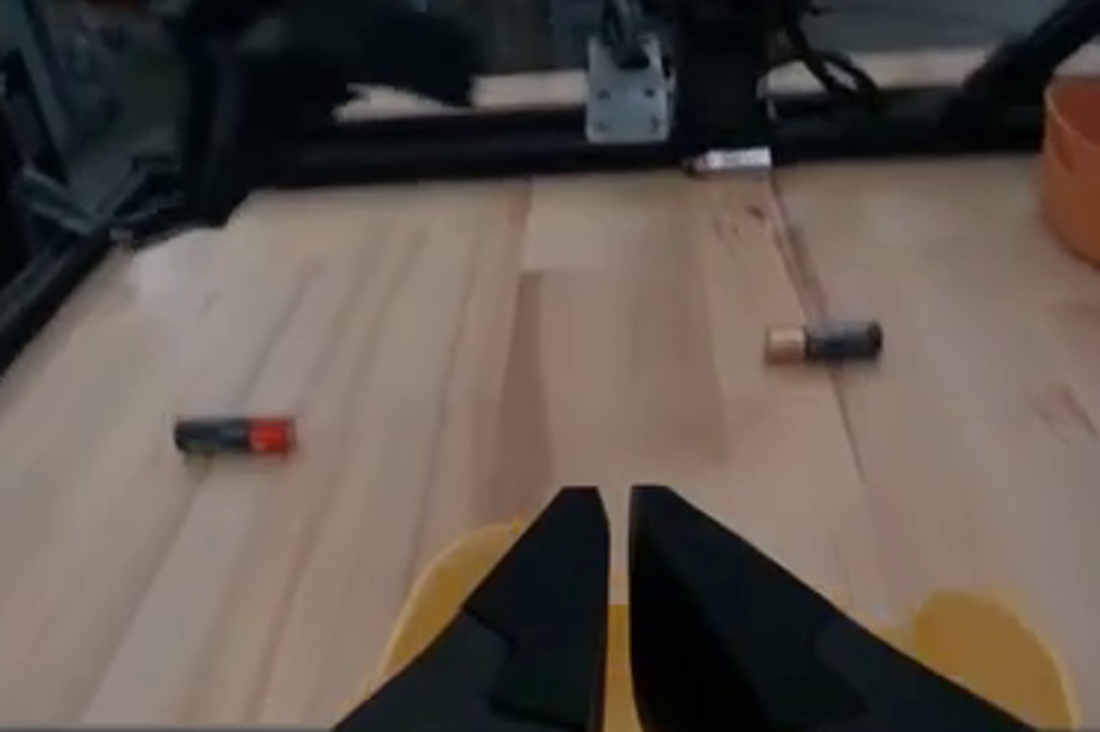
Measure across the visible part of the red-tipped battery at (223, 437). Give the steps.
Actual size ≈ 5.2 cm
Edges: (173, 437), (295, 437)
Size in the image = 295 − 173 = 122 px
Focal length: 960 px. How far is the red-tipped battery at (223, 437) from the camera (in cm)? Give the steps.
Distance from the camera = focal length × actual size / size in the image = 960 × 5.2 / 122 = 40.9 cm
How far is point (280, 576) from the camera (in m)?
0.342
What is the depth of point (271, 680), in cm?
30.5
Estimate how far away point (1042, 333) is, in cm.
41.7
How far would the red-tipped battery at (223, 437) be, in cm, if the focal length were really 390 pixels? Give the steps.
Distance from the camera = focal length × actual size / size in the image = 390 × 5.2 / 122 = 16.6 cm
